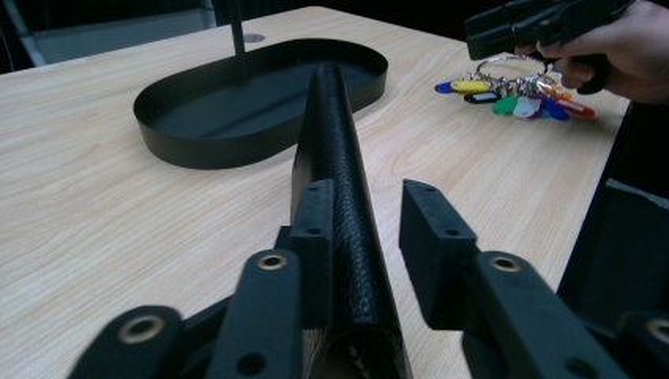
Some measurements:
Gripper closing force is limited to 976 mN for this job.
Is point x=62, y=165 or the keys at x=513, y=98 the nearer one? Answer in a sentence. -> Point x=62, y=165 is nearer the lens.
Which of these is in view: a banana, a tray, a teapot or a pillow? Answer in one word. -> Tray
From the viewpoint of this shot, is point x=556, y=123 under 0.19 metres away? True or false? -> false
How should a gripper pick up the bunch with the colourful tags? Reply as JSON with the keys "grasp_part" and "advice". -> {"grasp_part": "metal ring", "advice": "Close gently on the ring and lift slowly so the hanging tags do not snag."}
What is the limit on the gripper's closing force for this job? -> The gripper's closing force is limited to 976 mN.
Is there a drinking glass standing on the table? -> No, there is no drinking glass on the table.
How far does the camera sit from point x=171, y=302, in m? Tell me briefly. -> Somewhere near 0.195 metres.
